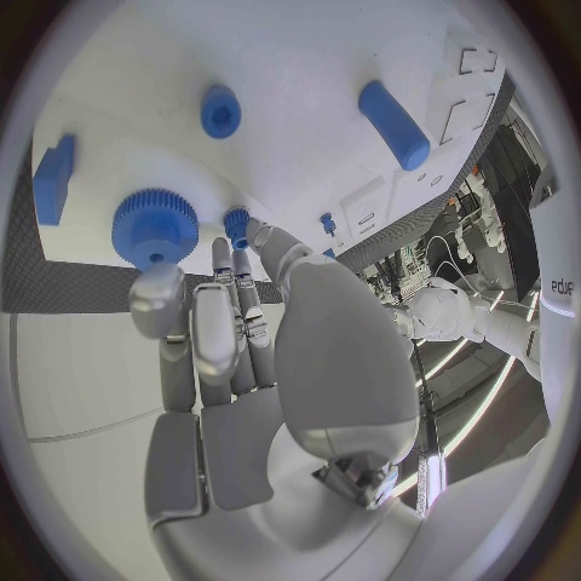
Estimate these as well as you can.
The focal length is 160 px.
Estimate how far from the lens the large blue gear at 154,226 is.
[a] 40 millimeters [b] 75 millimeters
b
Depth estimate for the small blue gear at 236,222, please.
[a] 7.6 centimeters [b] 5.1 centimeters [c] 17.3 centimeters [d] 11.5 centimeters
d
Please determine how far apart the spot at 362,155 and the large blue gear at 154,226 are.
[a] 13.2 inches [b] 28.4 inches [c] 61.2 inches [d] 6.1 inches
d
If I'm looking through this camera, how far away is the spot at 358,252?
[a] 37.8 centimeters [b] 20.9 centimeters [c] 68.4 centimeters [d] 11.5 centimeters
a
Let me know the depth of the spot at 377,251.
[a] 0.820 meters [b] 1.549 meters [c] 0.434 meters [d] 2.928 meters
c
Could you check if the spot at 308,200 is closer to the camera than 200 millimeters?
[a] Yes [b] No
a
